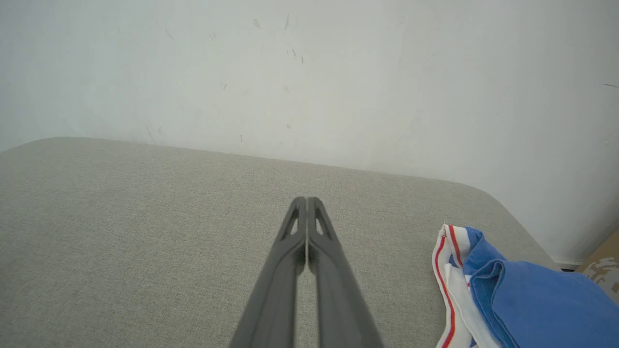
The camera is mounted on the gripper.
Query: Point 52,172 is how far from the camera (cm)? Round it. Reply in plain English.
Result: The z-distance from the camera to point 52,172 is 37cm.
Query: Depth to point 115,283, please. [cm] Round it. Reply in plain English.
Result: The depth of point 115,283 is 23cm.
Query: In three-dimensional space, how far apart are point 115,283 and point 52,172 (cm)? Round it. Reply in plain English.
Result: The distance from point 115,283 to point 52,172 is 31cm.
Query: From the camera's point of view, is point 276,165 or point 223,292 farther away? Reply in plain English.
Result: Of point 223,292 and point 276,165, the more remote from the camera is point 276,165.
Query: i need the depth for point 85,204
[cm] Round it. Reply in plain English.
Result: The camera's distance to point 85,204 comes out to 31cm.
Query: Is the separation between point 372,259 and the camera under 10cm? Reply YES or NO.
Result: NO
